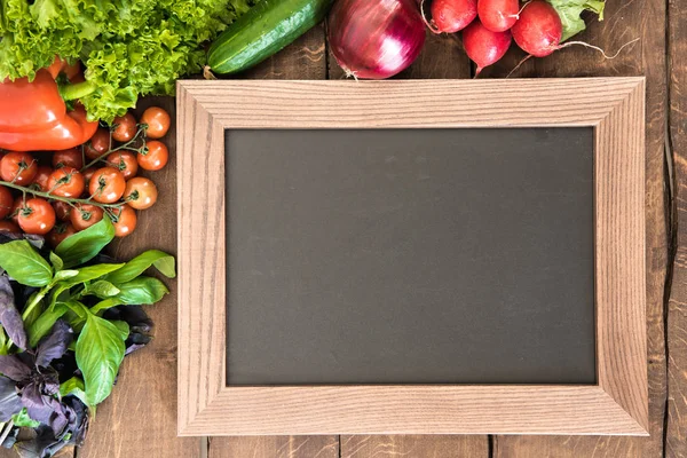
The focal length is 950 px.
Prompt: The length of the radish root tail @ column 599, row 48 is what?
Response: 2.5 in

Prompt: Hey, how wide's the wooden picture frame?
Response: 14.8 in

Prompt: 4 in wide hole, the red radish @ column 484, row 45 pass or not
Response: Yes

